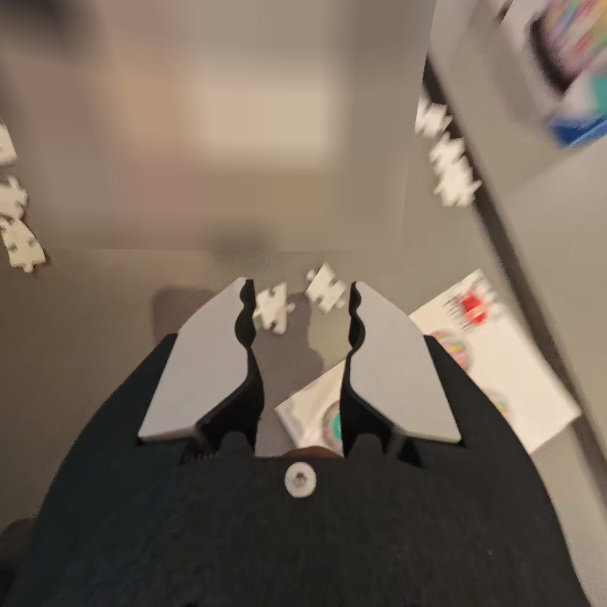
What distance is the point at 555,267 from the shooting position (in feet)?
0.761

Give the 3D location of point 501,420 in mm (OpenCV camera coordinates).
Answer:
(50, 29, 64)

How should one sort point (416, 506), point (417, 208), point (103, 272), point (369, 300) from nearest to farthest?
point (416, 506), point (369, 300), point (103, 272), point (417, 208)

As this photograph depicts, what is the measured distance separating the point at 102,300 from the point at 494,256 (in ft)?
1.103

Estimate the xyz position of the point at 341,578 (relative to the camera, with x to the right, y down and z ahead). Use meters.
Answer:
(0.006, 0.041, 0.038)

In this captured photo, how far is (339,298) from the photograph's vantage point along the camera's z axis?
8.51 inches

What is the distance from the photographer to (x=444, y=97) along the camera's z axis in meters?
0.246

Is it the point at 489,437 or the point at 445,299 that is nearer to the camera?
the point at 489,437

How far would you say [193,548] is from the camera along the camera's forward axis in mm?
41

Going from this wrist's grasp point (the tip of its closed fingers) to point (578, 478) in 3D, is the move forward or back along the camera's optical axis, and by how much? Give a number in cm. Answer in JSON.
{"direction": "forward", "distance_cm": 6.9}

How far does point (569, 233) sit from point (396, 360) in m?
0.281

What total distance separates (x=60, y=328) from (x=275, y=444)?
19.0 cm

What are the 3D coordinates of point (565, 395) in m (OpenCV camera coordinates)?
(0.225, 0.079, 0.219)

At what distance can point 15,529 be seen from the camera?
179mm

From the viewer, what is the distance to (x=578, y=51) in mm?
215

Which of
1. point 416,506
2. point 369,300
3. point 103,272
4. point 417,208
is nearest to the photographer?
point 416,506

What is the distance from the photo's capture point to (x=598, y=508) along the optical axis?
0.689ft

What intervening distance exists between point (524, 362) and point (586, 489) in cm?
11.3

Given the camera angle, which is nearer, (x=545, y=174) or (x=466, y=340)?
(x=466, y=340)

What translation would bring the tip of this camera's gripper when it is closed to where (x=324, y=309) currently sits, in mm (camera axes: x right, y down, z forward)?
(18, 15, 70)

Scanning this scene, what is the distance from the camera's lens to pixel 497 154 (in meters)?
0.242

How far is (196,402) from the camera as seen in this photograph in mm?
67

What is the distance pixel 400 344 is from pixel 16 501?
288 millimetres

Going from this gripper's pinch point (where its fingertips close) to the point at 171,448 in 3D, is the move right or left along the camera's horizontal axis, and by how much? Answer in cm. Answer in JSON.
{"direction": "left", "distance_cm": 2.9}

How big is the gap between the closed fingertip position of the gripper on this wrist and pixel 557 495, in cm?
27.6

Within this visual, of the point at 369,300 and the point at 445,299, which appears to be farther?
the point at 445,299

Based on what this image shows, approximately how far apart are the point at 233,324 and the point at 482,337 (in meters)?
0.221
